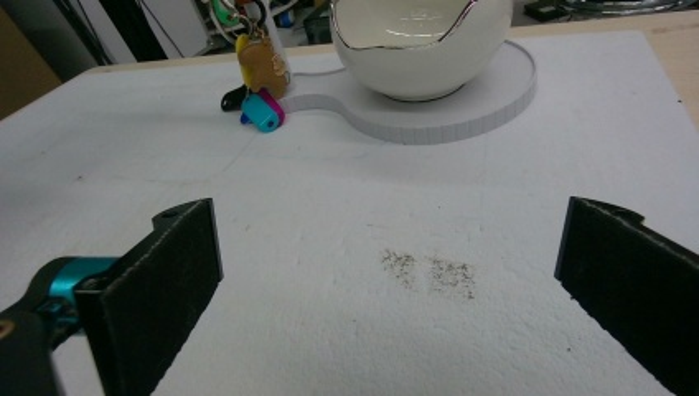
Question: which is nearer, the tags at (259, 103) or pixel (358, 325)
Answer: pixel (358, 325)

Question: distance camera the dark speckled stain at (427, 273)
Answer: 189 millimetres

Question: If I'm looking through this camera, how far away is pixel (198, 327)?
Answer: 194 millimetres

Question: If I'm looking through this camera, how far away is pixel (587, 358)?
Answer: 145 millimetres

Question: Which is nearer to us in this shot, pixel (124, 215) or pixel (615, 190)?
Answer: pixel (615, 190)

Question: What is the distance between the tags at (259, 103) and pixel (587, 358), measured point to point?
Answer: 305 millimetres

